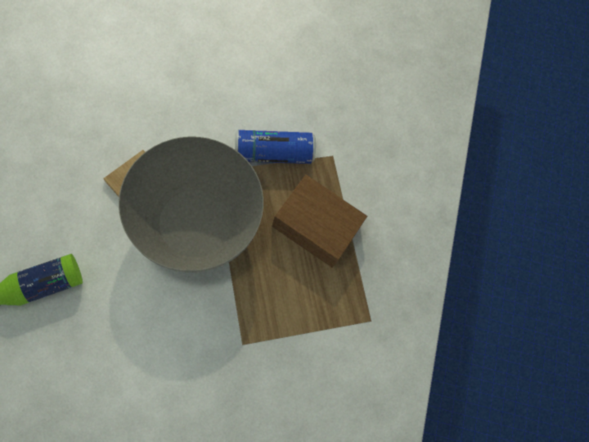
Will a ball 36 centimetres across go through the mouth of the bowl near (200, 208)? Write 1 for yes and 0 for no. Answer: 0
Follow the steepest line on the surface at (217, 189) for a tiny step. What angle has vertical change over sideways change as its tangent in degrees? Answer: 51
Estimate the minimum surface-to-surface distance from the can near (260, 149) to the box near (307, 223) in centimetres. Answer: 3
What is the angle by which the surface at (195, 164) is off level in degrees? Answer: 61
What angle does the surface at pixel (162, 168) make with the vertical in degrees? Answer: 25
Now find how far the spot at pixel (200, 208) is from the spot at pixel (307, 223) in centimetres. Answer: 18
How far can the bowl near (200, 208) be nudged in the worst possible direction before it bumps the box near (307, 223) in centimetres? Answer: 3
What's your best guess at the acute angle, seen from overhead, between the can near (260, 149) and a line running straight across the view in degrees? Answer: 1
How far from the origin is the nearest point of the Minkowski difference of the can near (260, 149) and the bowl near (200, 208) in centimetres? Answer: 4
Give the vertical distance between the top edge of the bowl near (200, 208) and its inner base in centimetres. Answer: 10
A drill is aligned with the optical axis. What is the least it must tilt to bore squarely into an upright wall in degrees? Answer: 70
